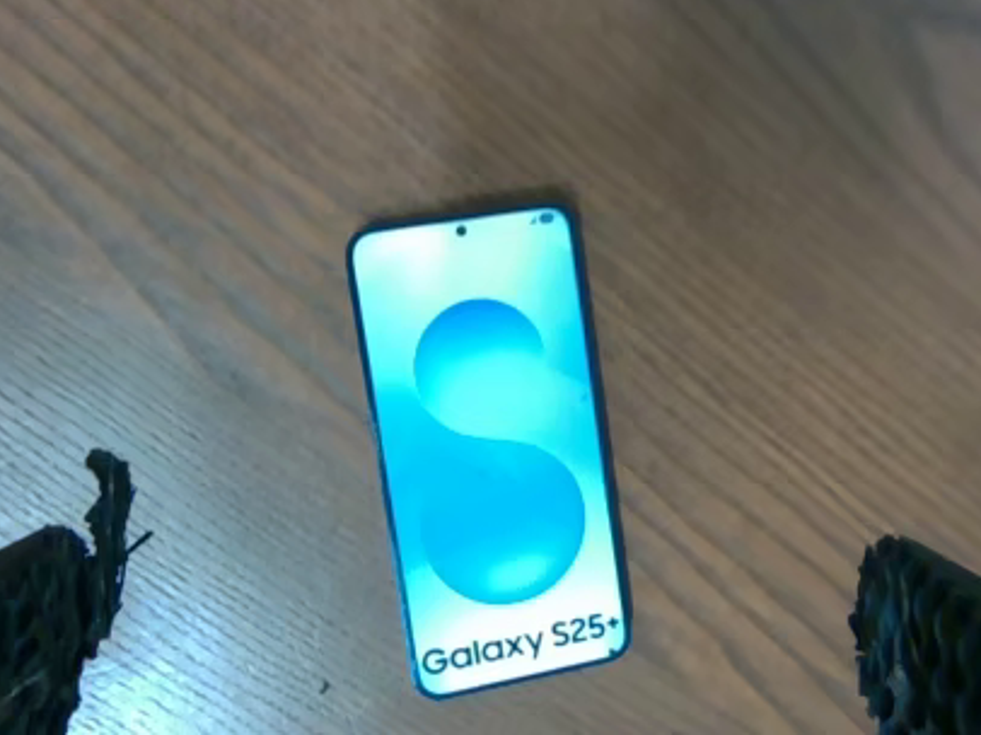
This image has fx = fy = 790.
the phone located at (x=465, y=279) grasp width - 7.5 cm
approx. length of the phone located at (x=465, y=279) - 15.7 cm
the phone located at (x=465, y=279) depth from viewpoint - 25.6 cm
